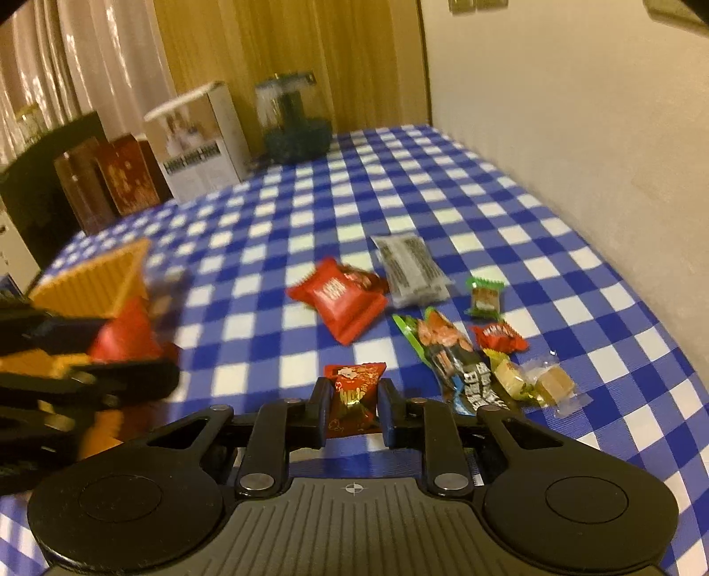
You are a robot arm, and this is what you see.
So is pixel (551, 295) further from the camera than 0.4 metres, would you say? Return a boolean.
false

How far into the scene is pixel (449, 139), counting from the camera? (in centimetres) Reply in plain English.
Pixel (449, 139) sits 53.5 centimetres from the camera.

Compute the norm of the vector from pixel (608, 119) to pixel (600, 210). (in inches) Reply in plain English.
A string stretched from pixel (608, 119) to pixel (600, 210) would measure 3.6 inches.

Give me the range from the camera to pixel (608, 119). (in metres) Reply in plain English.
Pixel (608, 119) is at a depth of 0.193 metres.

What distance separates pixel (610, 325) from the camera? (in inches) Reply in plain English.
From where the picture was taken, pixel (610, 325) is about 8.0 inches away.

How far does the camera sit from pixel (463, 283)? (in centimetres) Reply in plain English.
The camera is separated from pixel (463, 283) by 26.7 centimetres.

